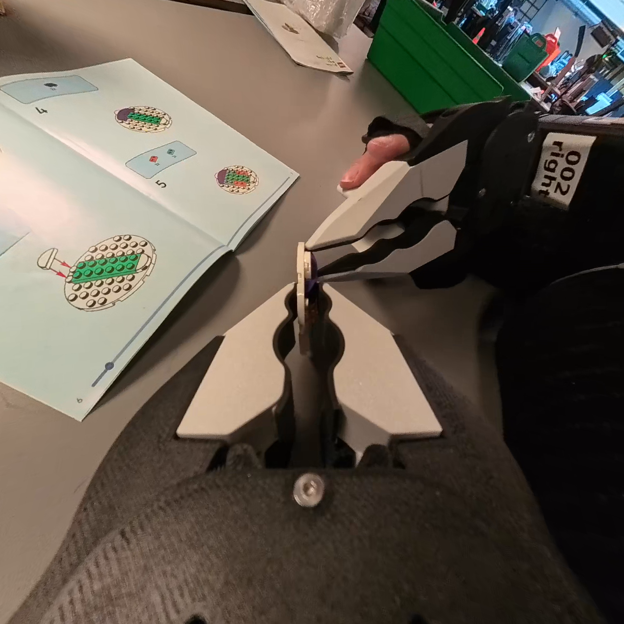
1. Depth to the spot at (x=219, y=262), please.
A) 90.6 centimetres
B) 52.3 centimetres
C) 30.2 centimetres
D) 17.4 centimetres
D
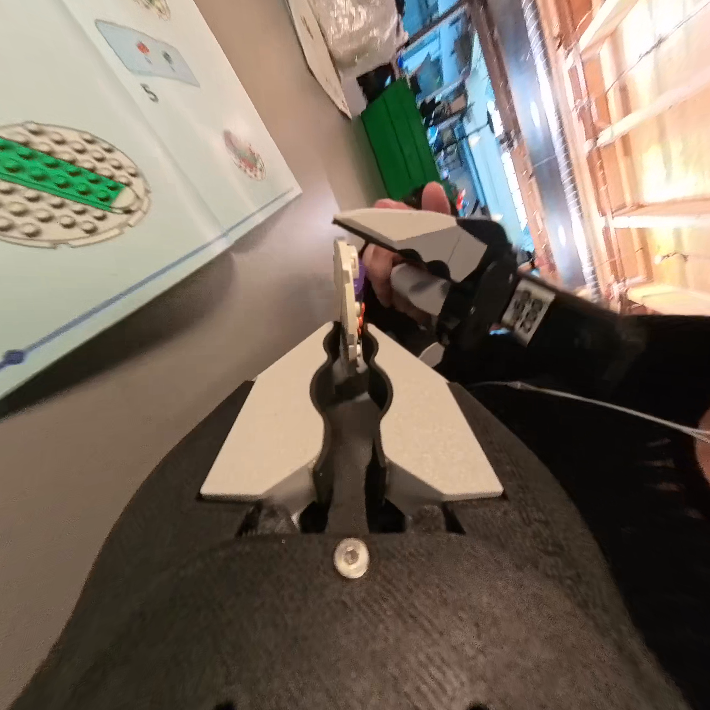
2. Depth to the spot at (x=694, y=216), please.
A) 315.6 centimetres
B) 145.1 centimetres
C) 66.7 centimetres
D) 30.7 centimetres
A
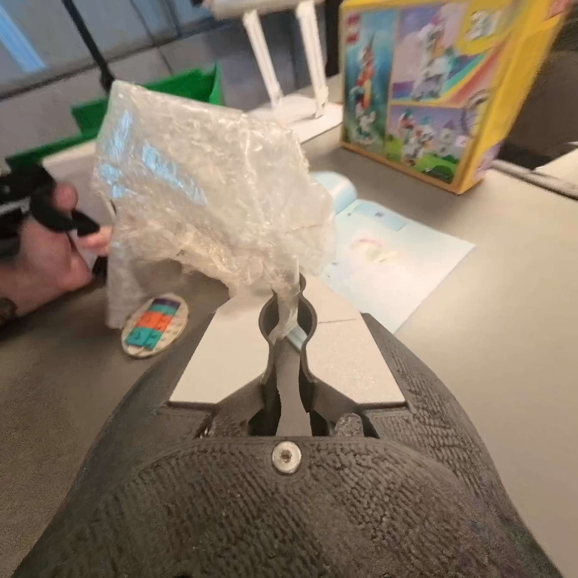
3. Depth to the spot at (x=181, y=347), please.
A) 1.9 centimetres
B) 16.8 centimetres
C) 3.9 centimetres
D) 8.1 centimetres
D
